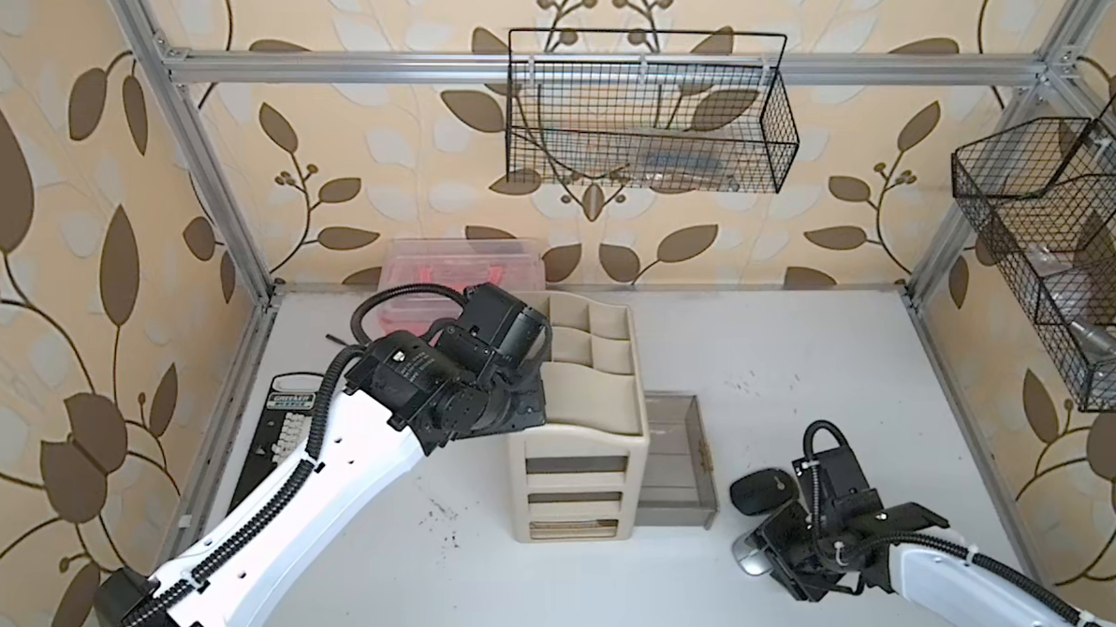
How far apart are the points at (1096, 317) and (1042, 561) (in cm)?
34.3
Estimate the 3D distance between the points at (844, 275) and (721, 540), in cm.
60.4
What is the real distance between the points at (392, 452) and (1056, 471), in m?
0.938
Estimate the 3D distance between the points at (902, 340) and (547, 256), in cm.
62.3
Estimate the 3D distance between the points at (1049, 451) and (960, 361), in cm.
24.8
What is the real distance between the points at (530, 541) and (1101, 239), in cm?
78.6
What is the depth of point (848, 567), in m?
0.649
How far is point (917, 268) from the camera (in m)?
1.234
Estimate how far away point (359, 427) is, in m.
0.469
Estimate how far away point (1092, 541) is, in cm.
86.5
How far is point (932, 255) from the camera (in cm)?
120.1
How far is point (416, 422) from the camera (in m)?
0.467
